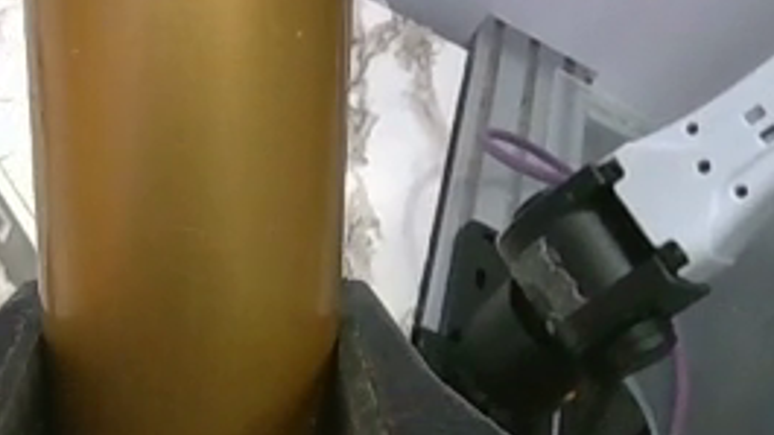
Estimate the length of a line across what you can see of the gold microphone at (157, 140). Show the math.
True span ≈ 3.0 cm
Edges: (36, 147), (343, 131)
Span in the image = sqrt((343 - 36)^2 + (147 - 131)^2) = 307 px
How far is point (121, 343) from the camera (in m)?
0.112
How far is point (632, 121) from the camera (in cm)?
83.2
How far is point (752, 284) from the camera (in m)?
0.767
